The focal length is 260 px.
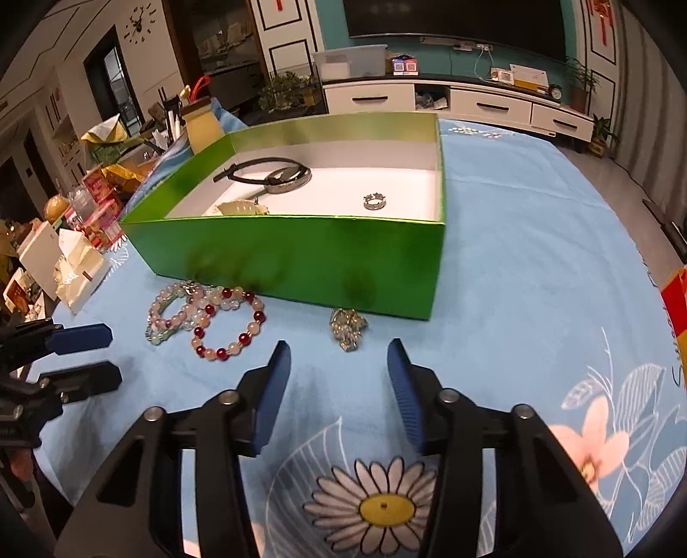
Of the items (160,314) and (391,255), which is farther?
(160,314)

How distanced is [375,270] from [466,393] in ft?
0.277

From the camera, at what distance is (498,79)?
1.207 metres

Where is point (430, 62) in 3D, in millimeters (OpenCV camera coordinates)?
(655, -1573, 1348)

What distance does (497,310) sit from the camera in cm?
15.1

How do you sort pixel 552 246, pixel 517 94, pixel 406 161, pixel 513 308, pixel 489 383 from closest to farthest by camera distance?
pixel 489 383
pixel 513 308
pixel 552 246
pixel 406 161
pixel 517 94

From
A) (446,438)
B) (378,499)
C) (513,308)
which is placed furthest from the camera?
(513,308)

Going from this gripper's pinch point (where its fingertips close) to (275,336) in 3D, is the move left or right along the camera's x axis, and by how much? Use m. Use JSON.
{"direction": "left", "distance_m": 0.043}

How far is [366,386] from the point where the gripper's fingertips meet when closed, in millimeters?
27

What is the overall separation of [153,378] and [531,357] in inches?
10.25

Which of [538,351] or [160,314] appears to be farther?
[160,314]

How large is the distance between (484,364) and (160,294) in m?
0.257

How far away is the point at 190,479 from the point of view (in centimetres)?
10.4

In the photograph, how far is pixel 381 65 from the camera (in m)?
1.260

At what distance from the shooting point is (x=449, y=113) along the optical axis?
4.544 feet

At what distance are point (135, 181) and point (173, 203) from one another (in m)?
0.279

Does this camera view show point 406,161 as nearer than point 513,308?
No

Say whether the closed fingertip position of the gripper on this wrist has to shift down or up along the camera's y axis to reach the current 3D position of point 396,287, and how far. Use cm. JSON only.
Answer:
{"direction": "up", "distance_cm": 3.2}

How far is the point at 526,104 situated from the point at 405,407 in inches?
78.83

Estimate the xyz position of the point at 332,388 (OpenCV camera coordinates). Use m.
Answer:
(-0.004, 0.060, 0.138)

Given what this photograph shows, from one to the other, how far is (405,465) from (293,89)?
82.40 inches

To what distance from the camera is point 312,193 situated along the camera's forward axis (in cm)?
27.6

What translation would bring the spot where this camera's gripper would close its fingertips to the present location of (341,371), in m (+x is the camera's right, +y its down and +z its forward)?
(0.000, 0.016, 0.015)

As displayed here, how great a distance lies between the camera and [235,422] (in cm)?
6.7

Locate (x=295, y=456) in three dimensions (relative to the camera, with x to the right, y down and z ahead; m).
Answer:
(-0.023, 0.092, 0.114)

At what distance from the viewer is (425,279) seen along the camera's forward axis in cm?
12.8

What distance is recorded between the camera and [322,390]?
0.138 m
